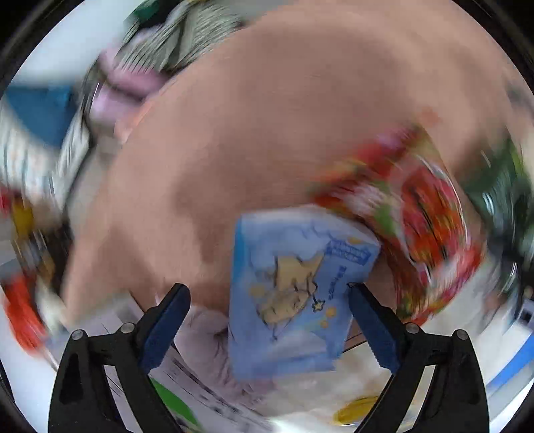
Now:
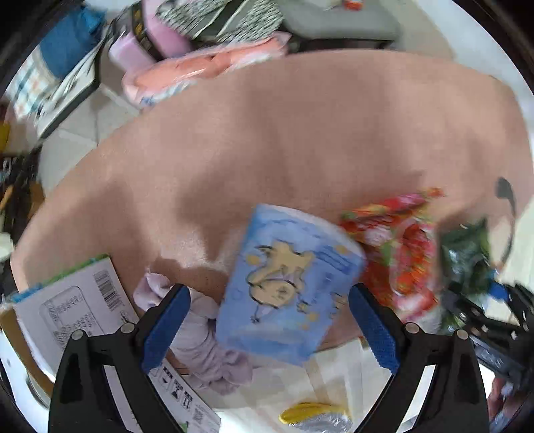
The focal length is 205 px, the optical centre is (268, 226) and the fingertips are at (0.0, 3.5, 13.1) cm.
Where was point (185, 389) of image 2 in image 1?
[230, 402]
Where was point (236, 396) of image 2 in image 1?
[282, 401]
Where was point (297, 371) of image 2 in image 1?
[332, 373]
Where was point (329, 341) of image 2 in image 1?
[357, 336]
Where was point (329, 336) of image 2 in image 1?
[356, 330]
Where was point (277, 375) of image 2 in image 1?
[314, 378]
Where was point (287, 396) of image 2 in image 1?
[337, 396]
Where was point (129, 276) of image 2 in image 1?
[147, 304]
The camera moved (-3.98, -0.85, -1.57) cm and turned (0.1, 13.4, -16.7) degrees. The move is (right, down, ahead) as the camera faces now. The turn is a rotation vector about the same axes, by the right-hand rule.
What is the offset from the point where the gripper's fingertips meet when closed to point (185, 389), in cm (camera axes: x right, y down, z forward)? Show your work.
Match in image 1: (230, 402)
Lens distortion: too large to triangulate
Depth by eye ≈ 14.6 cm
Right of the camera ≈ -8.5 cm
Down from the camera ≈ 16.6 cm
From the fingertips = (right, down, depth) - fingertips = (-8.5, 16.6, 14.6) - (0.0, 3.5, 13.1) = (-8.5, 13.1, 1.5) cm
Between the fingers? no
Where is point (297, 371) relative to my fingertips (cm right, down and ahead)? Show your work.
Match in image 1: (332, 373)
Lens distortion: large, but it mostly cancels out here
With the camera's turn undone = (332, 373) rotated by (-0.1, -13.4, 16.7) degrees = (239, 376)
Disparity in x = 239 - 297 = -58 px
Pixels from centre = 239 - 268 = -29 px
Depth = (focal length × move right - pixels from centre × move ahead) / disparity = (205 × (-3.98) - (-29) × (-1.57)) / (-58) = (-815.9 - 45.53) / (-58) = -861.43 / (-58) = 14.9 cm
Right of the camera ≈ 2.6 cm
Down from the camera ≈ 13.0 cm
From the fingertips = (right, down, depth) - fingertips = (2.6, 13.0, 14.9) - (0.0, 3.5, 13.1) = (2.6, 9.5, 1.8) cm
Between the fingers? no
